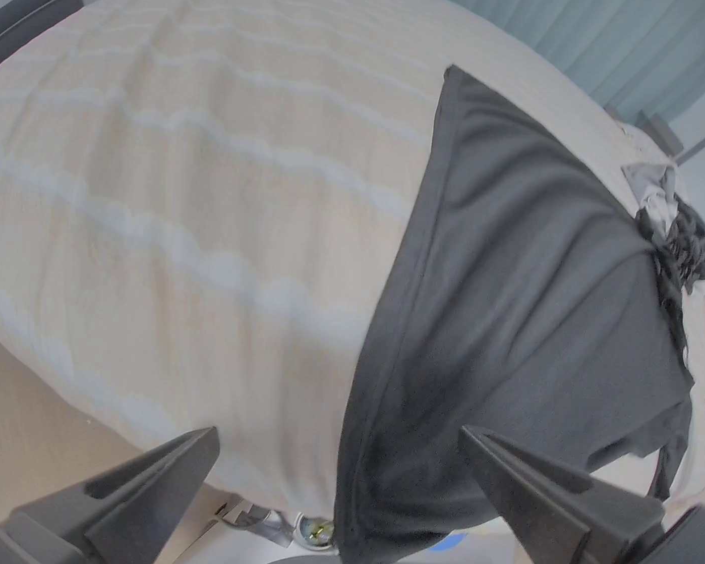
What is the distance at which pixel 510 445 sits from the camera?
6.7 centimetres

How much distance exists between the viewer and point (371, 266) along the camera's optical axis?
0.125 meters

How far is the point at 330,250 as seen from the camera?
4.76 inches

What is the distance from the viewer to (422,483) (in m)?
0.091

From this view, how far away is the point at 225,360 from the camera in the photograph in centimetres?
9.2

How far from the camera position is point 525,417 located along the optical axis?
0.113 metres

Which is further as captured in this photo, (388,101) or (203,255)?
(388,101)

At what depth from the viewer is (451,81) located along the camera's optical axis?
0.229m

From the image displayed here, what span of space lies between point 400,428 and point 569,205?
10.03 inches

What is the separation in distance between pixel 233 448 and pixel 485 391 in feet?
0.377

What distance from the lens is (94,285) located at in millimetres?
84

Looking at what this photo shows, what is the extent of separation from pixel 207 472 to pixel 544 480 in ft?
0.363

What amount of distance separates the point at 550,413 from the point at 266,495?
0.512 feet

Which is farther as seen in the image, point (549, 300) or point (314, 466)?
point (549, 300)

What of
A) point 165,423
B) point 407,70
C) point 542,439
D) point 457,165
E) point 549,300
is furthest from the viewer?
point 407,70

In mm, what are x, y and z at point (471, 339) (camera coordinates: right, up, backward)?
(58, -27, -118)

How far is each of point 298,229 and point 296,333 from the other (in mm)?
49

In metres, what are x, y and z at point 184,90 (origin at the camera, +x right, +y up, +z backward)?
(-0.111, 0.134, -0.136)

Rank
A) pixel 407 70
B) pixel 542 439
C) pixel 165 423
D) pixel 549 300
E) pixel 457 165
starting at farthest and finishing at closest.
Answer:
pixel 407 70 > pixel 457 165 > pixel 549 300 > pixel 542 439 > pixel 165 423

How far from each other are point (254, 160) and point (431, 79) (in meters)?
0.223

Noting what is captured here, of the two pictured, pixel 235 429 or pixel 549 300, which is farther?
pixel 549 300

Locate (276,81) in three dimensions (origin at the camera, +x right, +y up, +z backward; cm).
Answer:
(-5.3, 14.9, -16.2)

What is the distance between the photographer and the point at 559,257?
168 millimetres
